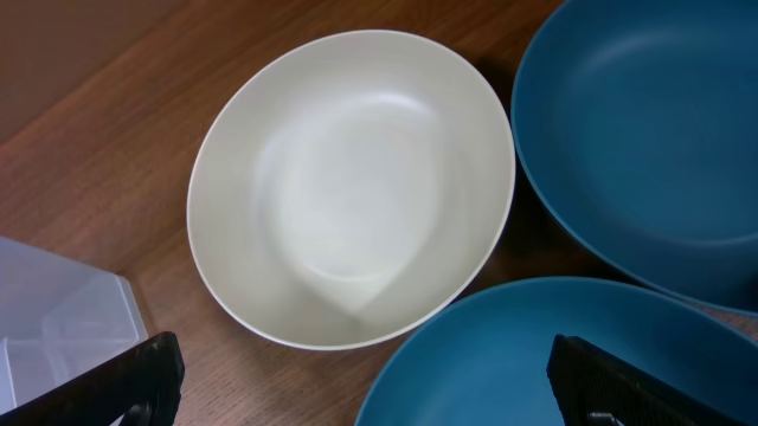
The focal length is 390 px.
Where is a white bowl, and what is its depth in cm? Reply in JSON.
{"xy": [353, 173], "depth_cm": 27.7}
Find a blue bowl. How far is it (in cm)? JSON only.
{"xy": [635, 105], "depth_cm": 24.2}
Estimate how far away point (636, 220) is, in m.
0.220
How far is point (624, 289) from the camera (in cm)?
16.9
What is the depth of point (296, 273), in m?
0.261
